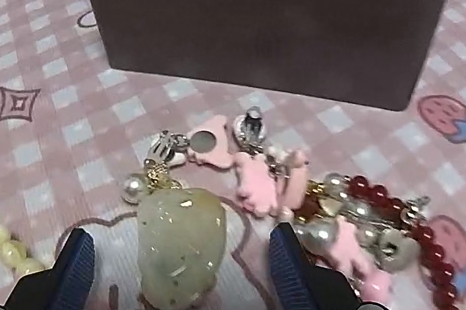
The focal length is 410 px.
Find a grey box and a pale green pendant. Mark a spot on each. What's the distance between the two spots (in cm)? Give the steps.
Grey box: pixel (264, 12), depth ≈ 14.3 cm
Pale green pendant: pixel (182, 253), depth ≈ 12.7 cm
Difference across the image ≈ 8.9 cm
Depth difference = 14.3 − 12.7 = 1.6 cm
Distance = √(difference across the image² + depth difference²) = √(8.9² + 1.6²) = 9.0 cm
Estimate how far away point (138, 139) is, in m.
0.166
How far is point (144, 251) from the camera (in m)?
0.132
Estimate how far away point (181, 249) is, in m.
0.127
